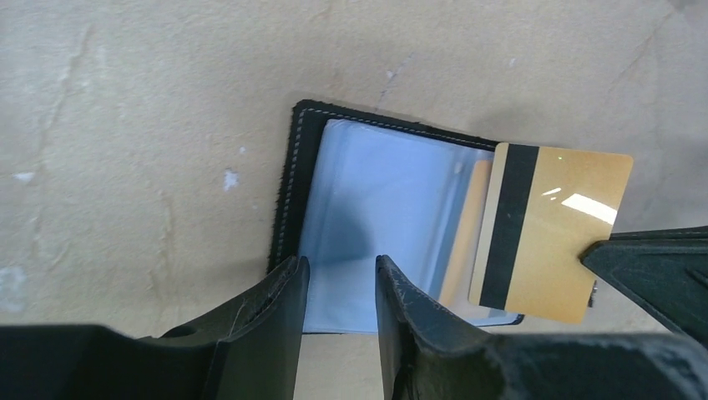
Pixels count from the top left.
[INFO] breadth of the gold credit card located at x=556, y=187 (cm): 5
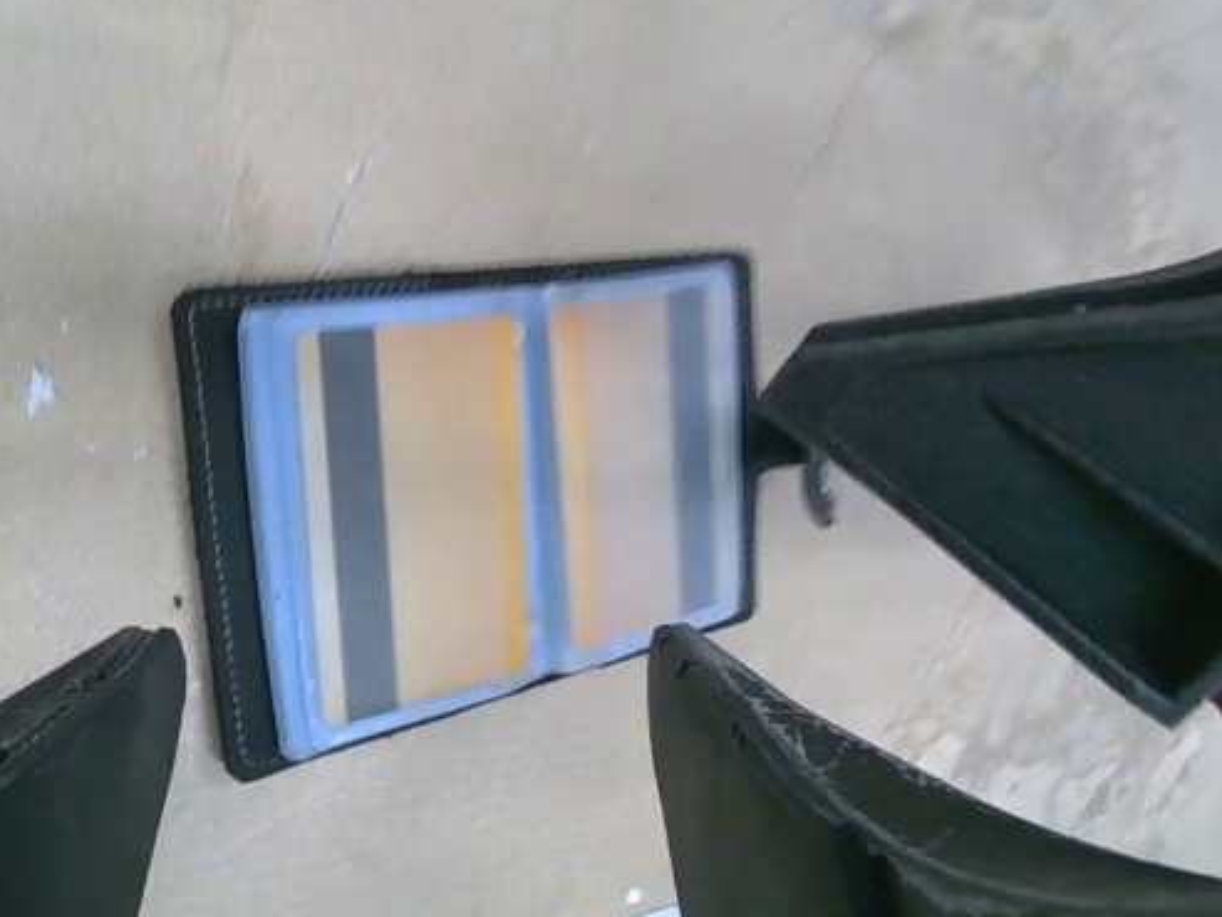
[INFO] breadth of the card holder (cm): 10
